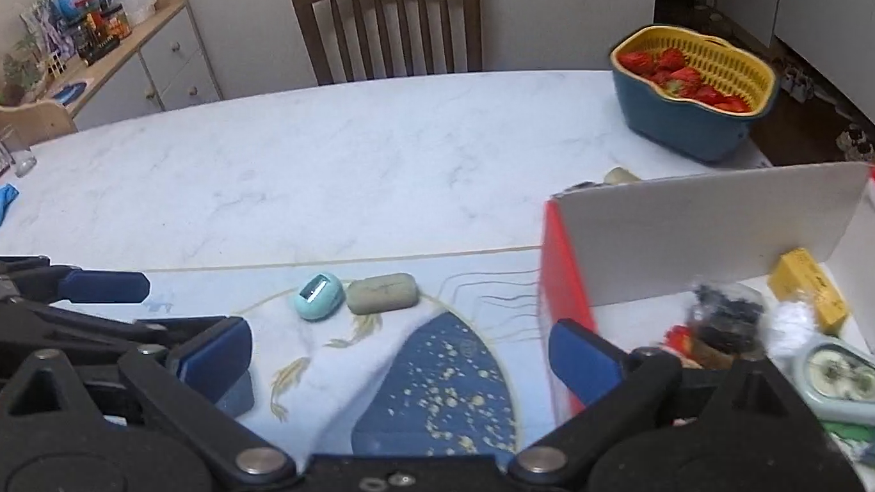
Q: Depth check: which is nearer the camera, the red box or the grey-green eraser?
A: The red box
Q: Depth check: which is nearer the camera, the patterned mat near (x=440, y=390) or the wooden chair?
A: The patterned mat
Q: Depth check: which is nearer the camera, the black bead bag or the teal egg-shaped sharpener?
A: The black bead bag
Q: What's the grasp width for the teal egg-shaped sharpener, in m? Round it.
A: 0.04 m
Q: If I'm looking through this camera, how far away is the yellow pack, in m? Round it.
A: 0.25 m
